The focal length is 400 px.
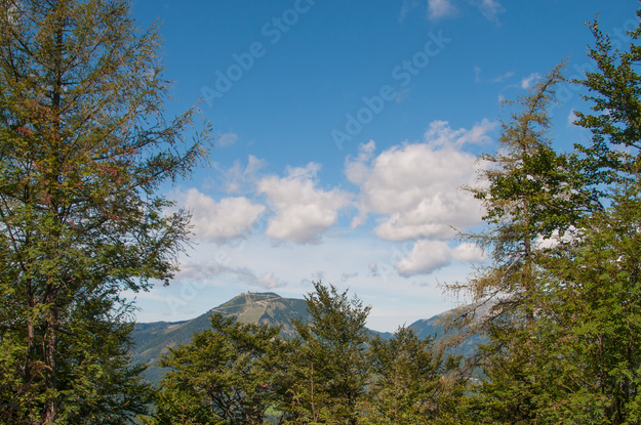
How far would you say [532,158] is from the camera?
12.5m

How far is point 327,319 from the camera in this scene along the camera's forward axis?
2019 centimetres

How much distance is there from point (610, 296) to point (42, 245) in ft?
28.8

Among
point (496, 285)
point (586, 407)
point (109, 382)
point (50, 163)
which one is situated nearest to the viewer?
point (586, 407)

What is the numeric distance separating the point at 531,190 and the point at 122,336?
13.2m

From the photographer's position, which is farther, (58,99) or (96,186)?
(58,99)

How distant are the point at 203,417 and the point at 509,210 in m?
14.4

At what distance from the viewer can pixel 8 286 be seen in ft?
18.6

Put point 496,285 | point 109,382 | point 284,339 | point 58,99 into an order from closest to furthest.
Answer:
point 58,99 < point 109,382 < point 496,285 < point 284,339

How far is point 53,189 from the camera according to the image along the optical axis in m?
7.28

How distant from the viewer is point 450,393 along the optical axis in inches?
479

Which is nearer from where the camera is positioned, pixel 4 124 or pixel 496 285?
pixel 4 124

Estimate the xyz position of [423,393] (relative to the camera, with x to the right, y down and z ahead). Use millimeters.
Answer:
(3733, 6686, 13898)

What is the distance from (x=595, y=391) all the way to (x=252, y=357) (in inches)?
670

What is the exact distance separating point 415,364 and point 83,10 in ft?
74.3

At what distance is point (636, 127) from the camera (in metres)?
12.1

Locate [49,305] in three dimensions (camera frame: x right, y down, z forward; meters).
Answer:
(-4.53, 1.61, 6.55)

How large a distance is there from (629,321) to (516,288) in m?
7.91

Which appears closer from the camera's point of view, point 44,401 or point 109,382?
point 44,401

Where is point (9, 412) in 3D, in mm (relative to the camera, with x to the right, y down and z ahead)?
(-4546, 2960, 5561)

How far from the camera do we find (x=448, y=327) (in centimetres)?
1376

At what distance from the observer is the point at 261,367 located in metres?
18.0

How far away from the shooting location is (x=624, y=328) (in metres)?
5.17
